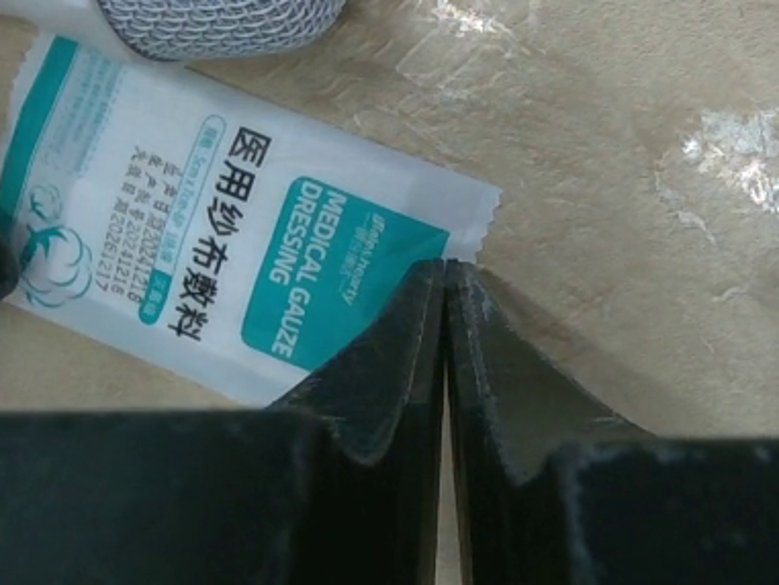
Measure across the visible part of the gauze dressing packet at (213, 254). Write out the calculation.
Real size ≈ 5.7 cm
Endpoints: (170, 368), (271, 105)
Size in pixels = sqrt((271 - 170)^2 + (368 - 105)^2) = 282 px
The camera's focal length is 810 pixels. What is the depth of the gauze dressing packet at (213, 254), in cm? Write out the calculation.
Depth = focal length * real size / size in pixels = 810 * 5.7 / 282 = 16.4 cm
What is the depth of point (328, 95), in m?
0.16
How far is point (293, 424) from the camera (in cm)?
3.4
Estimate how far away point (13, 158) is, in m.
0.17
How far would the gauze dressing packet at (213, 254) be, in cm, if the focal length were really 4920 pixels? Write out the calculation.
Depth = focal length * real size / size in pixels = 4920 * 5.7 / 282 = 99.4 cm
